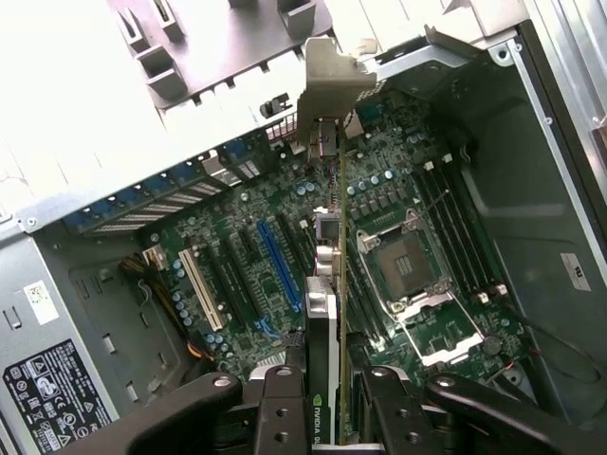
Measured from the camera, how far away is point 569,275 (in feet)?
0.944

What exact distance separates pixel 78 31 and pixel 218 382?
440 mm

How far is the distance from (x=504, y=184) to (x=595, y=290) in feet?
0.353

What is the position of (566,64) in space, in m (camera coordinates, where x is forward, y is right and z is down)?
(0.406, 0.291, -0.184)

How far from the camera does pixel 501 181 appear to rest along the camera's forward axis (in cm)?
32.5

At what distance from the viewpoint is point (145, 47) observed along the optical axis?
0.374m

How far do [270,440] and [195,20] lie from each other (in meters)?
0.423

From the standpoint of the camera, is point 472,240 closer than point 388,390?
No

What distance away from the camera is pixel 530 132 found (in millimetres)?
250

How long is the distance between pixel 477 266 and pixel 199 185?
28.5 centimetres

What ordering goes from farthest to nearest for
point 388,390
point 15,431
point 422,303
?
1. point 422,303
2. point 15,431
3. point 388,390

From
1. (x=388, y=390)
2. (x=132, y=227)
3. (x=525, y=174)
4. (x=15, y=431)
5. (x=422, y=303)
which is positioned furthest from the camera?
(x=422, y=303)

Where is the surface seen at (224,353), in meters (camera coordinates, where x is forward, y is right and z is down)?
(0.381, -0.080, 0.124)

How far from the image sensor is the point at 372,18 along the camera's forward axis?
1.293ft

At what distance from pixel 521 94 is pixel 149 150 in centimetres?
23.9

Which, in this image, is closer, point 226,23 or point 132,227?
point 132,227

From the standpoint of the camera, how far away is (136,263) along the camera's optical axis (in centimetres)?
31.4

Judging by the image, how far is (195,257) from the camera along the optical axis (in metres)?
0.376

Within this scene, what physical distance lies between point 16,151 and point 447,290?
474 mm

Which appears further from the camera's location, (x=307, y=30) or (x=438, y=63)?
(x=307, y=30)

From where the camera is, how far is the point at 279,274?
37.8 centimetres

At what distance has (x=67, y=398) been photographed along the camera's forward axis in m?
0.237

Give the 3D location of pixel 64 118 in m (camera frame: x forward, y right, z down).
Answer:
(0.392, -0.253, -0.120)
